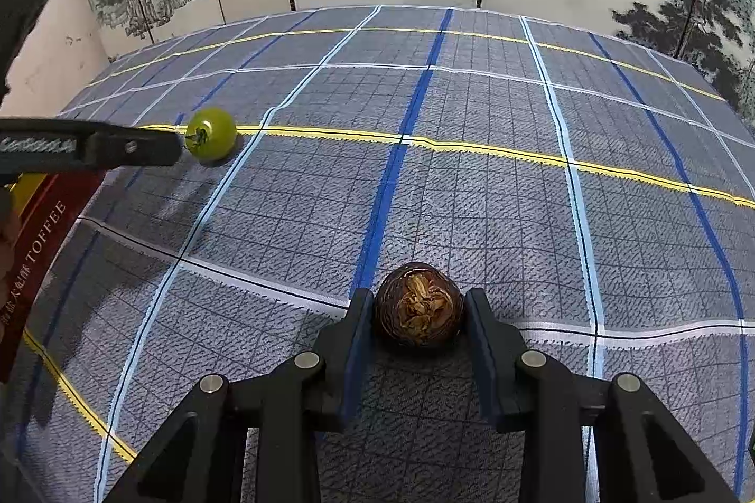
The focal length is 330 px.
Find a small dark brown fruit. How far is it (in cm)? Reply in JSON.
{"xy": [418, 301], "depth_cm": 10.7}
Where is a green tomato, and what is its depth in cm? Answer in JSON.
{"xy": [210, 132], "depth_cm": 16.8}
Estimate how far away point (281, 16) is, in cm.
42.8
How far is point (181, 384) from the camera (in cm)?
10.0
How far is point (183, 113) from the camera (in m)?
0.240
